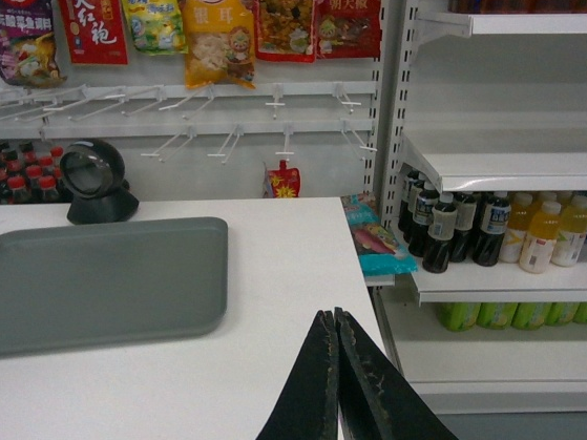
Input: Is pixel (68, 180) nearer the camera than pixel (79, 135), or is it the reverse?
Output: Pixel (68, 180).
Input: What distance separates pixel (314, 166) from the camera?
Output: Approx. 120.0 centimeters.
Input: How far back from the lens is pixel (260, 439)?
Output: Approx. 6.3 centimeters.
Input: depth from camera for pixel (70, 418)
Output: Approx. 37.6 centimeters.
